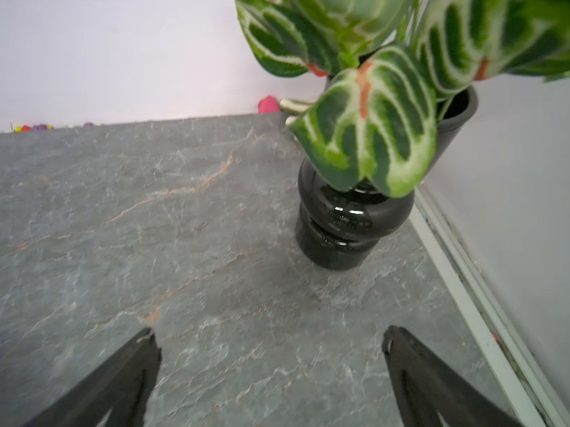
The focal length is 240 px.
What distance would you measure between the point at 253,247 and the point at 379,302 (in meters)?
0.14

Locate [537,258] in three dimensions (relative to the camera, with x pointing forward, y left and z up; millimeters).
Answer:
(285, -278, -47)

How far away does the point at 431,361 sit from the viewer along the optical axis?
79 mm

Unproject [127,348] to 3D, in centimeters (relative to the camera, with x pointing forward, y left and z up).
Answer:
(7.7, 5.3, -4.2)

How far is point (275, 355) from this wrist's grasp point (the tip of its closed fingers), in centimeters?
14.5

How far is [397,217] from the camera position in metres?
0.21

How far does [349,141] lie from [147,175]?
1.088ft

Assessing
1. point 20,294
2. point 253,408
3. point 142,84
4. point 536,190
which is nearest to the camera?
point 253,408

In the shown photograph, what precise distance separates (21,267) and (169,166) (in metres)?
0.19

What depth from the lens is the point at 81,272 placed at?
0.24m

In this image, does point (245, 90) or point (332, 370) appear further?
point (245, 90)

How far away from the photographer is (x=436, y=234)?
0.34 metres

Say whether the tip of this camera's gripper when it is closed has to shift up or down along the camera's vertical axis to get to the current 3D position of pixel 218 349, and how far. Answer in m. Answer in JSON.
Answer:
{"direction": "down", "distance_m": 0.068}

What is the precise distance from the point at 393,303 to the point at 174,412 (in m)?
0.22

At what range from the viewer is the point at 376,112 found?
0.07 meters

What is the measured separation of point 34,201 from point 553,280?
0.61 metres

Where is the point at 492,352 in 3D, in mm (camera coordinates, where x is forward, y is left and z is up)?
(259, -209, -131)

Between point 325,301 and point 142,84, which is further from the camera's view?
point 142,84

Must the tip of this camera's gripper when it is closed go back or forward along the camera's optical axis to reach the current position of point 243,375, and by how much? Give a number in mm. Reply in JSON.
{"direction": "forward", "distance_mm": 115}

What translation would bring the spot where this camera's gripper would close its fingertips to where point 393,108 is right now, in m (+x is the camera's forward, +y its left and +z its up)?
(-0.021, -0.039, 0.079)

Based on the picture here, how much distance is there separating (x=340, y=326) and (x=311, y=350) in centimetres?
3.6

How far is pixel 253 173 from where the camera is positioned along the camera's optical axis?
1.125ft

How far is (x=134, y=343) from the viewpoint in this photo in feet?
0.27

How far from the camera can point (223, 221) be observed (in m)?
0.29

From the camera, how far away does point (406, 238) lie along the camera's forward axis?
30.4cm

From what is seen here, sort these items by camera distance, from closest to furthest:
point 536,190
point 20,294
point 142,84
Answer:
point 20,294
point 536,190
point 142,84

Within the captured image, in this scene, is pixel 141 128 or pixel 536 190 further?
pixel 141 128
